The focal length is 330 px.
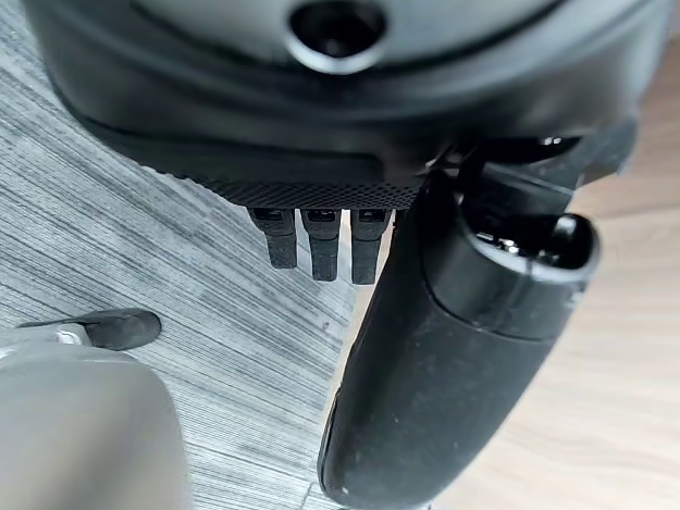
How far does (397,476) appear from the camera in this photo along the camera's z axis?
7.5 cm

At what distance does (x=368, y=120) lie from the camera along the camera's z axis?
0.167 ft

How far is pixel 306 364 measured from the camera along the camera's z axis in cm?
72.9

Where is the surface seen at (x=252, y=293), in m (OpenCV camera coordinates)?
(-0.173, 0.077, 0.666)

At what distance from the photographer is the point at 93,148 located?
534mm

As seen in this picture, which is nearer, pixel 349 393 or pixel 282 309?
pixel 349 393

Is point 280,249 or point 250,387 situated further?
point 250,387

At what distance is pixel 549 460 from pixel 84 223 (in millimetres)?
699

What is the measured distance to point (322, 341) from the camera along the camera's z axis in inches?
29.81

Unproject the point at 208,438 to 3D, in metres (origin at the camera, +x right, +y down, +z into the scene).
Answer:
(-0.241, 0.338, 0.608)

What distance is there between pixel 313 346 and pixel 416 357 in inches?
27.98

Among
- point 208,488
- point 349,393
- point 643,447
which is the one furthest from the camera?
point 208,488

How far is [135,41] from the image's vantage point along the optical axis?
45 millimetres

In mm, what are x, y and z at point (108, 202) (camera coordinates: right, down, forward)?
(-360, -80, 540)

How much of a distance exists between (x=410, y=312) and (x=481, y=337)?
1.3 centimetres

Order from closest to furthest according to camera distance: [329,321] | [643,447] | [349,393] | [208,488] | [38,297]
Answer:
[349,393]
[643,447]
[38,297]
[208,488]
[329,321]

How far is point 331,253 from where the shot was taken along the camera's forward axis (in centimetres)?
17.0

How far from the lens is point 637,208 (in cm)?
38.6

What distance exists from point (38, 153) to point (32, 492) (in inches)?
20.35

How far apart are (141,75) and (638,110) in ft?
2.052

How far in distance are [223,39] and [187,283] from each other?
61.2cm

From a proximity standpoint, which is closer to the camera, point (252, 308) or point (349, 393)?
point (349, 393)

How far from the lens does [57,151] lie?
510 mm
